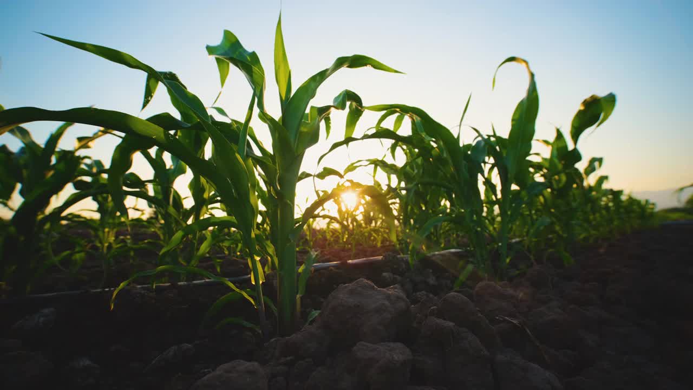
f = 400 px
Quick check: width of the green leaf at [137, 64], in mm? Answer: Around 46 millimeters.
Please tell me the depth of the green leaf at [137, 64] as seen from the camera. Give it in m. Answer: Around 0.519 meters.
